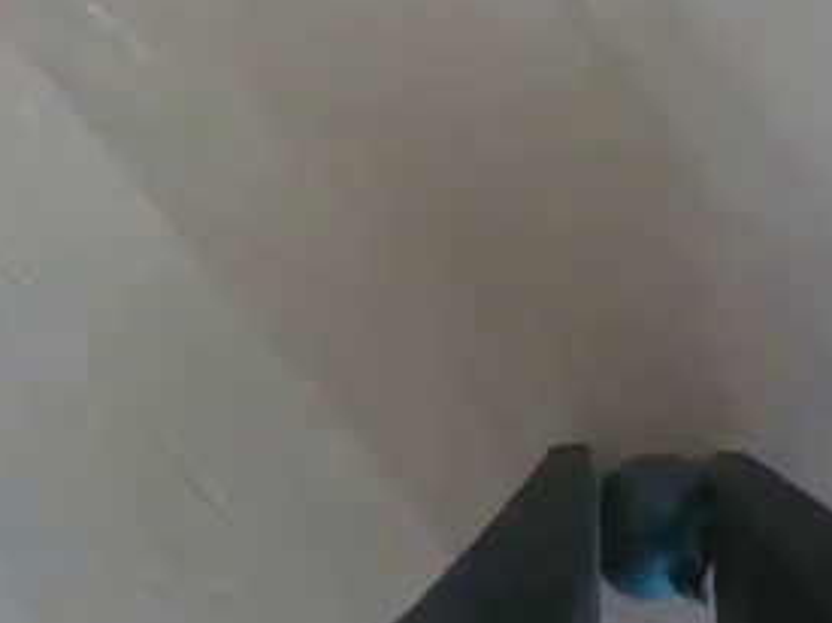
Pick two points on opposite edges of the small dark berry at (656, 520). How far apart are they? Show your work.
True span ~ 1.5 cm
Opposite edges: (656, 458), (656, 600)
Span in the image = 600 - 458 = 142 px
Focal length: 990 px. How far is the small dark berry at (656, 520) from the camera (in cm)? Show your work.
Depth = focal length * true span / span in the image = 990 * 1.5 / 142 = 10.5 cm
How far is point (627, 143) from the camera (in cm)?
9.4
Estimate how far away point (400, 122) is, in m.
0.093
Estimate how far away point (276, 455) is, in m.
0.101
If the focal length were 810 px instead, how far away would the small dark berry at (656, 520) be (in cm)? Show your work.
Depth = focal length * true span / span in the image = 810 * 1.5 / 142 = 8.6 cm
